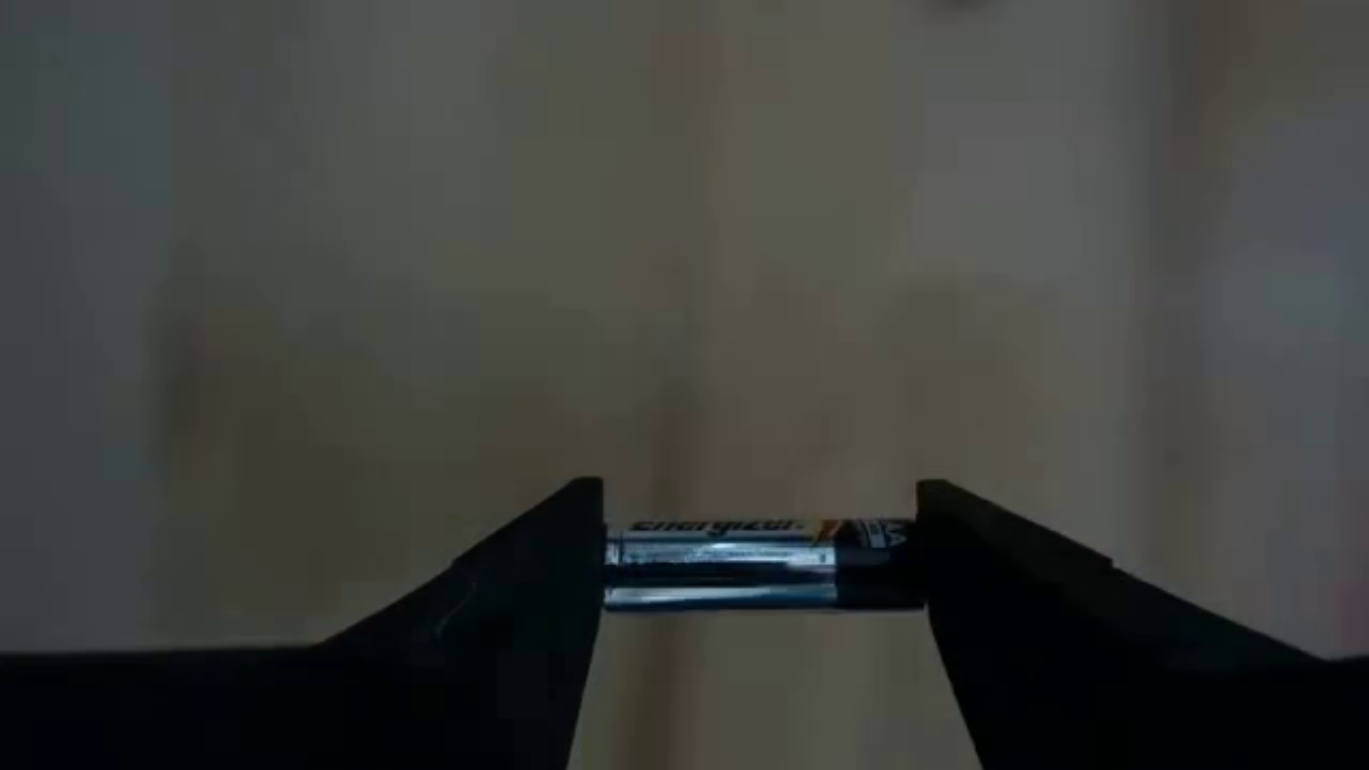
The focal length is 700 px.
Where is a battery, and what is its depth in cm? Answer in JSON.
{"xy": [766, 563], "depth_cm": 9.8}
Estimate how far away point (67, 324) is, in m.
0.110
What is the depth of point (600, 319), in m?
0.134
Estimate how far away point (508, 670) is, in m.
0.063
